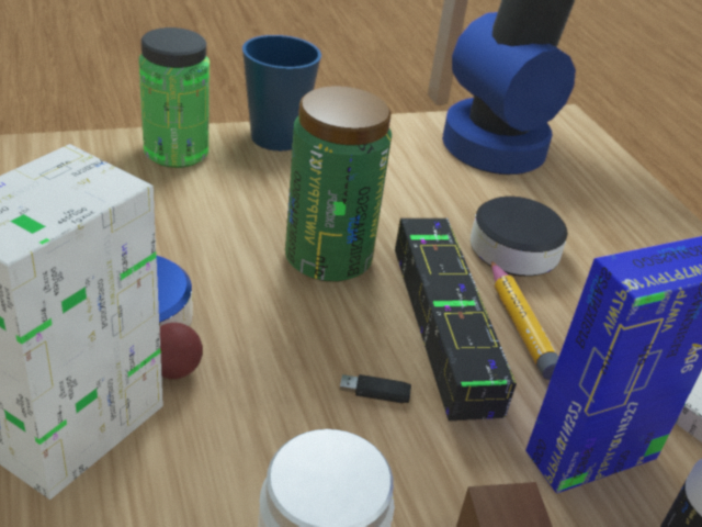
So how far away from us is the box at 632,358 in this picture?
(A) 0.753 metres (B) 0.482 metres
(B) 0.482 metres
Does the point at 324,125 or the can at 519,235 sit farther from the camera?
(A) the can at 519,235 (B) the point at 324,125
(A) the can at 519,235
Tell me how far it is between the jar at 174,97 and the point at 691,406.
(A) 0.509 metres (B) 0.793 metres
(A) 0.509 metres
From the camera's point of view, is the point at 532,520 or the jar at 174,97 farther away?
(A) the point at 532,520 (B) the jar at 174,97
(B) the jar at 174,97
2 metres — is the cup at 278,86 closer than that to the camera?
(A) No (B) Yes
(B) Yes
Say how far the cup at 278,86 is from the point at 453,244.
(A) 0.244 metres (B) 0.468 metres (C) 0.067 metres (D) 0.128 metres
(A) 0.244 metres
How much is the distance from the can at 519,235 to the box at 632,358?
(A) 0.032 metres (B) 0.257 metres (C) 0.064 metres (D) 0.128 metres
(B) 0.257 metres
